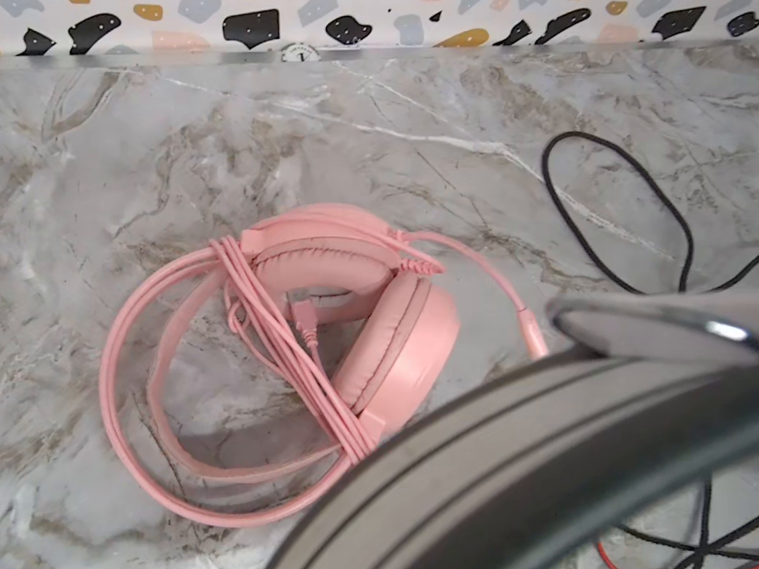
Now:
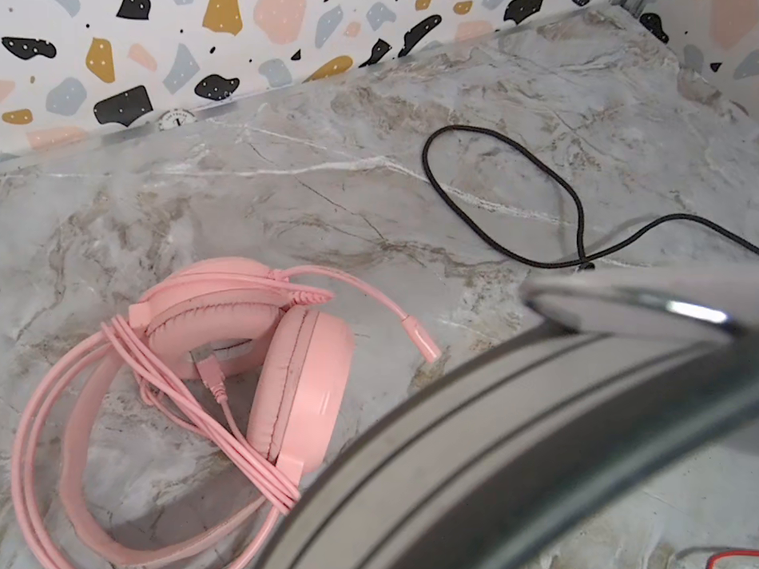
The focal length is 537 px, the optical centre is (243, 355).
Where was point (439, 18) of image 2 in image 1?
[588, 13]
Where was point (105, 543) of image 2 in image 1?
[178, 450]
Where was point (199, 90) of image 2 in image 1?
[329, 29]
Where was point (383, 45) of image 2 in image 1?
[524, 27]
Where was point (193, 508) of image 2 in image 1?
[259, 440]
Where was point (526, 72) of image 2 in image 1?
[664, 92]
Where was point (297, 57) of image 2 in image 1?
[436, 18]
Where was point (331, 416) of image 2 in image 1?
[425, 386]
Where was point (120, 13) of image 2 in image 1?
out of view
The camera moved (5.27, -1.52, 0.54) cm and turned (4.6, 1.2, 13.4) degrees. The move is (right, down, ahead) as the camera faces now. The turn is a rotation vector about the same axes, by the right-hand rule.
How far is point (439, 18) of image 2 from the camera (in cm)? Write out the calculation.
Same point in image 1: (588, 13)
Lens distortion: small, but non-square pixels can throw off triangulation
Estimated depth ≈ 61.0 cm
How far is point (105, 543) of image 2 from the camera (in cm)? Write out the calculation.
Same point in image 1: (178, 450)
Lens distortion: small, but non-square pixels can throw off triangulation
Estimated depth ≈ 31.7 cm
